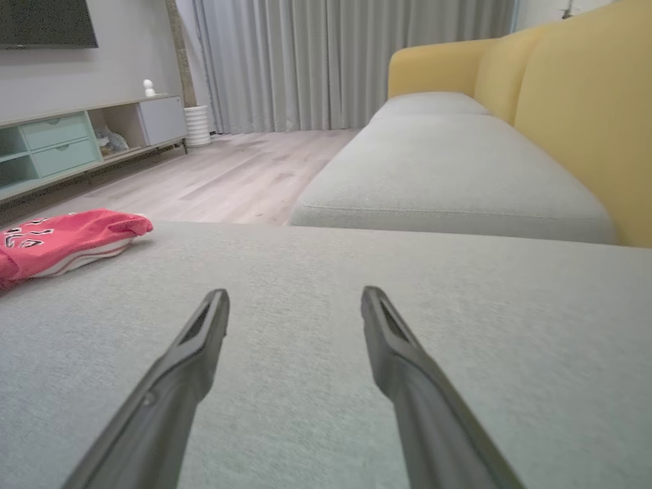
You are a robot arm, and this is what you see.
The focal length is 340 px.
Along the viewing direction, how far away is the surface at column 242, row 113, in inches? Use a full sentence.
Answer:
Looking through the camera, the surface at column 242, row 113 is about 154.1 in away.
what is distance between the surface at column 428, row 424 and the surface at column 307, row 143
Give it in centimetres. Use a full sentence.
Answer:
The straight-line distance between the surface at column 428, row 424 and the surface at column 307, row 143 is 323.0 cm.
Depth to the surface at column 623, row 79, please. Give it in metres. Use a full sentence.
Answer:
The depth of the surface at column 623, row 79 is 0.685 m.
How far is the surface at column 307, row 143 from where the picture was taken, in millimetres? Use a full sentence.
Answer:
The surface at column 307, row 143 is at a depth of 3143 mm.
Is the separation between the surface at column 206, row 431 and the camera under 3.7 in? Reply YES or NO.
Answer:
NO
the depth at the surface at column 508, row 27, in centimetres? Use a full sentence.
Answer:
Measured from the camera, the surface at column 508, row 27 is 313.2 cm away.
